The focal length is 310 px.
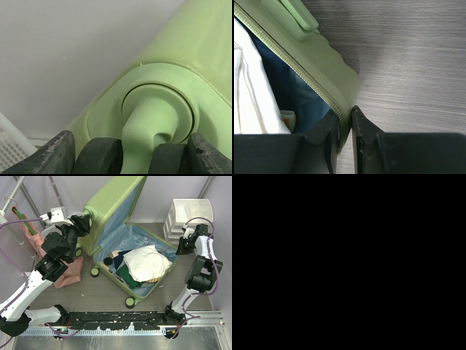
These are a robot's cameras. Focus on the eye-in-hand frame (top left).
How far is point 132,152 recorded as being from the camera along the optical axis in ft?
0.430

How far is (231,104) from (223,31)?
7.6cm

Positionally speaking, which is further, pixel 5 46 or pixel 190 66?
pixel 5 46

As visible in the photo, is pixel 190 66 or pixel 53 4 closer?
pixel 190 66

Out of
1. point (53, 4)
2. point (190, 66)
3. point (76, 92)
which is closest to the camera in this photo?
point (190, 66)

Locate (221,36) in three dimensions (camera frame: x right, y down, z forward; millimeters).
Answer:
(72, -34, 209)

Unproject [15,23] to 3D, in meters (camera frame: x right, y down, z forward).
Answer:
(-0.184, -0.115, 0.588)

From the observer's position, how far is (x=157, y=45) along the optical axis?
18.2 centimetres

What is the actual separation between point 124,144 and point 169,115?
0.094ft

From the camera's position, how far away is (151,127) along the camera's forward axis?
136 millimetres

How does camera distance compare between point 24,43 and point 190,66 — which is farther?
point 24,43

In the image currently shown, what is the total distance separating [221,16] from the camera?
0.769 feet

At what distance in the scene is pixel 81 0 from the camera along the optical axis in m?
0.579

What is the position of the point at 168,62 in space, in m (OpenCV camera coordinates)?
(0.029, -0.013, 0.169)

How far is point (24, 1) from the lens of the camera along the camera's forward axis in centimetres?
56.6

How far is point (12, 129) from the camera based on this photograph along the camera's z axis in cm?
62.9

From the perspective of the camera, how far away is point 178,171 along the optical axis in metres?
0.115

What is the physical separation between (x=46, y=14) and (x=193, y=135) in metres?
0.500

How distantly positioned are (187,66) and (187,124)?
0.034 metres

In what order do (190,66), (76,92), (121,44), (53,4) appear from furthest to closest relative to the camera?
1. (76,92)
2. (121,44)
3. (53,4)
4. (190,66)

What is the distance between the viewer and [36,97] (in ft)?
2.280

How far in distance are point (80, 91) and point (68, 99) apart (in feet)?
0.119

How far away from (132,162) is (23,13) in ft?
1.671
